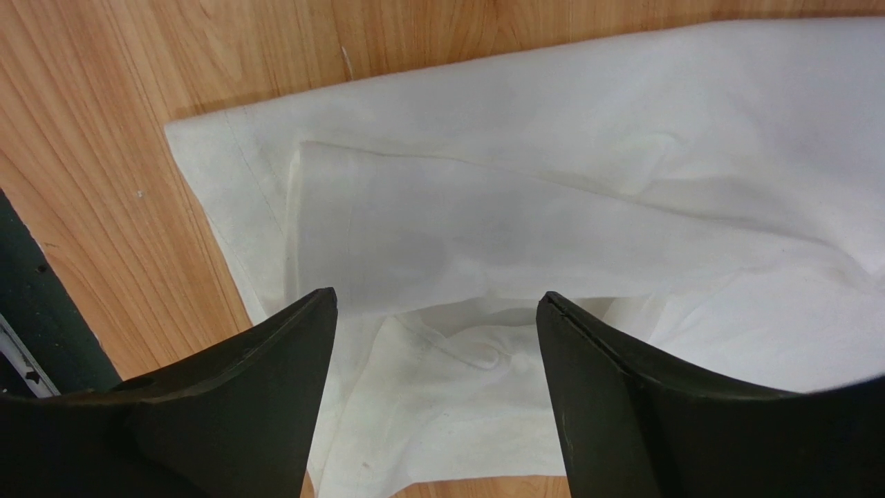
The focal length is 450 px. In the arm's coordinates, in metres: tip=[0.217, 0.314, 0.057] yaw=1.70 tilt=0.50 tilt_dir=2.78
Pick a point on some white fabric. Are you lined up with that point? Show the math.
White fabric: pixel (644, 168)
Spot straight below the gripper: (411, 246)
Error right in the image ≈ 0.102 m
Error up in the image ≈ 0.027 m
Image right, in the arm's axes = (cos(yaw), sin(yaw)) = (cos(1.70), sin(1.70)) = (-0.129, 0.992)
Image up, in the arm's axes = (-sin(yaw), cos(yaw)) = (-0.992, -0.129)
Move = error right * image right + error up * image up = 0.102 * (-0.129, 0.992) + 0.027 * (-0.992, -0.129) = (-0.040, 0.098) m
New position = tip + move = (0.217, 0.314) + (-0.040, 0.098) = (0.177, 0.412) m
Length of the move = sqrt((-0.040)^2 + 0.098^2) = 0.106 m
Lined up (within 0.02 m)? 0.106 >= 0.02, so no
